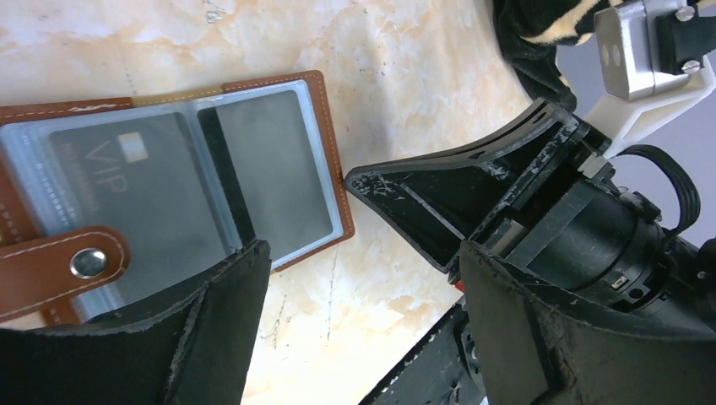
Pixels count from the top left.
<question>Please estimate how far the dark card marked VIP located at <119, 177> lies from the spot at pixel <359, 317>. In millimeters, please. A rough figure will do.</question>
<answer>176 millimetres</answer>
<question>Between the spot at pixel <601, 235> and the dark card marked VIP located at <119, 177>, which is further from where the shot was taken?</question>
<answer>The spot at pixel <601, 235></answer>
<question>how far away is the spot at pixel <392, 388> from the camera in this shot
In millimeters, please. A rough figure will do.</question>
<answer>285 millimetres</answer>
